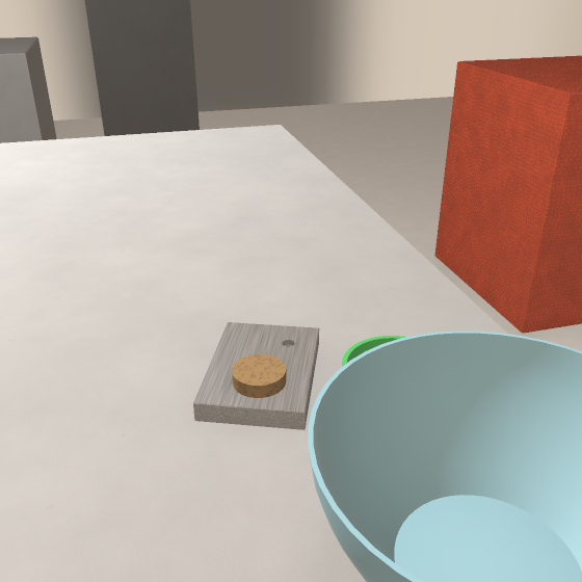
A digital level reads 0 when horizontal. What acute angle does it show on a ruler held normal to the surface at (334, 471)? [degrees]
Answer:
Roughly 25 degrees
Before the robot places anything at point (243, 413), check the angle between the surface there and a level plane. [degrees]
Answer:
Roughly 89 degrees
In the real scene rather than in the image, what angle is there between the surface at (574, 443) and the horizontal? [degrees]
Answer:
Roughly 61 degrees
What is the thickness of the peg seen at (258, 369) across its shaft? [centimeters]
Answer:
Roughly 2.9 centimeters
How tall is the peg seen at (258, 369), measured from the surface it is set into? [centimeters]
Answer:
Roughly 0.8 centimeters
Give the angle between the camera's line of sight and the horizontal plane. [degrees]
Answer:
Roughly 28 degrees
